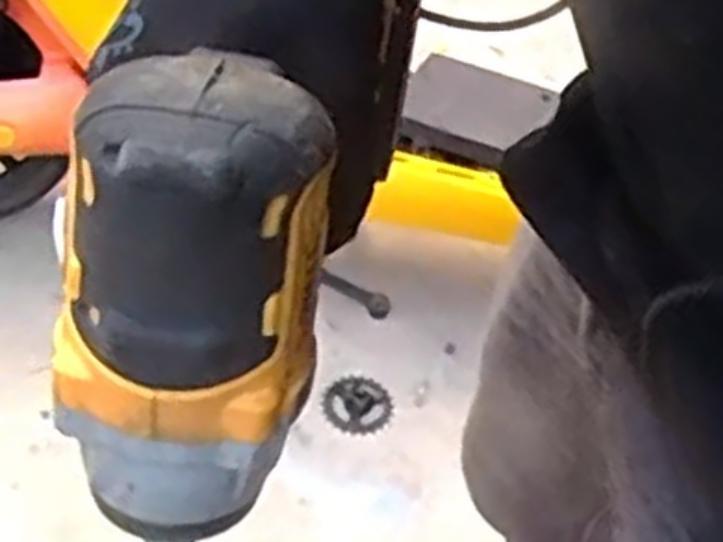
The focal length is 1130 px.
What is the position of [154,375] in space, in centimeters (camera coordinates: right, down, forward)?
(-4.7, 2.3, 26.1)

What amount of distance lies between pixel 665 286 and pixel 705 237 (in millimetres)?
26

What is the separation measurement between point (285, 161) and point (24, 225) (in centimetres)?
130.1

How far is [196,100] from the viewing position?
0.24 m

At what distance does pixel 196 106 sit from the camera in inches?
9.55

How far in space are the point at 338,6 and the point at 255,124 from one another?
8.2 cm

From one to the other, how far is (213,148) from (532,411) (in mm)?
445

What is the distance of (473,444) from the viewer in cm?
74.2

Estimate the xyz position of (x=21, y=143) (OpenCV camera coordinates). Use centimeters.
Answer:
(-38.4, -14.7, 129.2)

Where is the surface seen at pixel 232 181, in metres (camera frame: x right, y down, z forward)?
(-0.026, -0.019, 0.234)

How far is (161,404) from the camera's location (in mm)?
265

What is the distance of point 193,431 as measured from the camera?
270 mm

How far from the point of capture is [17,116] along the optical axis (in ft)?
4.29

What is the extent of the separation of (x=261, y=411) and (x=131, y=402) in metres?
0.03

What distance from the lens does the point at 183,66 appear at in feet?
0.83

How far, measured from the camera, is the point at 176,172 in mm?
231

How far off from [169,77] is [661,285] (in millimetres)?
171

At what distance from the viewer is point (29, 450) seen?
1.24 meters
